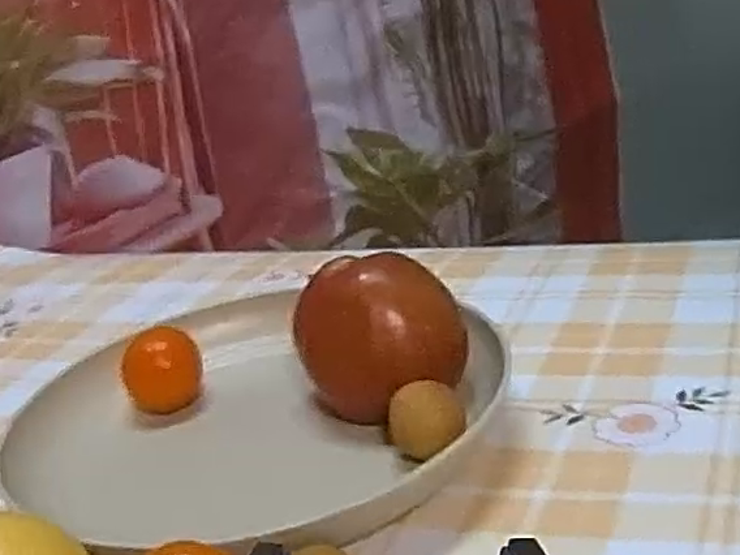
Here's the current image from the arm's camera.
1. How far into the scene is the small yellow fruit located at (429, 414), counting from the camera in centimetres? Digits only.
32.8
2. Tell me how wide the orange located at (162, 361) is. I need it in centimetres. Digits only.
3.4
3. Q: distance between the plate located at (256, 461) and the small yellow fruit located at (429, 414) in centimetres? Digits only.
7.2
